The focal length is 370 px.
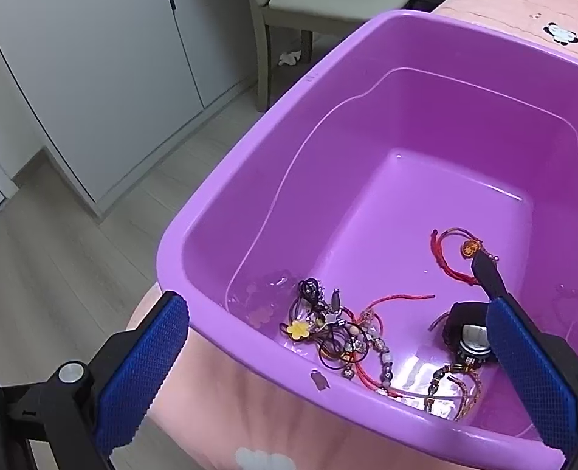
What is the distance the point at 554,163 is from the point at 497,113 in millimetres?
85

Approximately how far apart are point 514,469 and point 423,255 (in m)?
0.276

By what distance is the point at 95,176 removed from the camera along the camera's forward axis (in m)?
1.042

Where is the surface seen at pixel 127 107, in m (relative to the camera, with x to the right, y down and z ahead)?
(-0.500, -0.365, 1.007)

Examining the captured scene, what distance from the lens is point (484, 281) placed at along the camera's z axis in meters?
0.221

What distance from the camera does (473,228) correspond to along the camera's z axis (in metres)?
0.372

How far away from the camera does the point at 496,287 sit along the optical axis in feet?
0.728

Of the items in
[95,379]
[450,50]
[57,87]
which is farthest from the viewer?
[57,87]

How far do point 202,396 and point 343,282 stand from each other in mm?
179

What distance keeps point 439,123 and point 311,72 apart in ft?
0.663

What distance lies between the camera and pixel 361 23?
2.553ft

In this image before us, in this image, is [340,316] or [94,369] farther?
[340,316]

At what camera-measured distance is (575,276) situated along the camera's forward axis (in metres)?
0.205

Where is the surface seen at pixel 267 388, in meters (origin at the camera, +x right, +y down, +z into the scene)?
(-0.023, 0.140, 0.321)

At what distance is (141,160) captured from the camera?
3.785 ft

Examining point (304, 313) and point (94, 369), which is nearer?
point (94, 369)

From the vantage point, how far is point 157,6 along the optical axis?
34.70 inches

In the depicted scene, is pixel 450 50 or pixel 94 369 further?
pixel 450 50

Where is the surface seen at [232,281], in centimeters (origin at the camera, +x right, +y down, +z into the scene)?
(-3.8, 3.2, 24.8)

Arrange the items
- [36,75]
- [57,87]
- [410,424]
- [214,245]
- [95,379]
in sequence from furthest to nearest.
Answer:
1. [57,87]
2. [36,75]
3. [214,245]
4. [410,424]
5. [95,379]

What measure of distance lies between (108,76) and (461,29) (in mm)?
943

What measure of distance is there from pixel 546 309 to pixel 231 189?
0.824ft

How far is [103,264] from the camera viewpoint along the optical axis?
3.387ft
